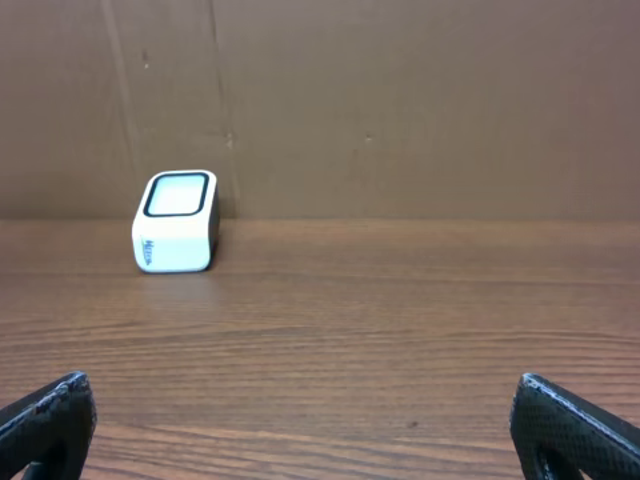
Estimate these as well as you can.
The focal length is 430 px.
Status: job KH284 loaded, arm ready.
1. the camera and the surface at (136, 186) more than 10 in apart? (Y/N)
Y
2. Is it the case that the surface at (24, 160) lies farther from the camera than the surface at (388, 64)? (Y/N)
Y
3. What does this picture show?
It shows a small white boxy object on a brown wood-grain surface, with dark gripper fingers at the lower corners.
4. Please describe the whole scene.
A small white device with rounded corners and a pale, dark-edged square on top sits toward the left on a brown wood-grain surface. Behind it is a plain brown backdrop that looks like cardboard. Two dark gripper fingers reach in from the lower left and lower right corners.
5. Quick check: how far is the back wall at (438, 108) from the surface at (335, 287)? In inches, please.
Approx. 10.8 in
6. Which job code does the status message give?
The job code is KH284.
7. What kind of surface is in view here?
It is a brown surface with a wood grain.
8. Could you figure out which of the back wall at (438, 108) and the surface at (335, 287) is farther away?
The back wall at (438, 108)
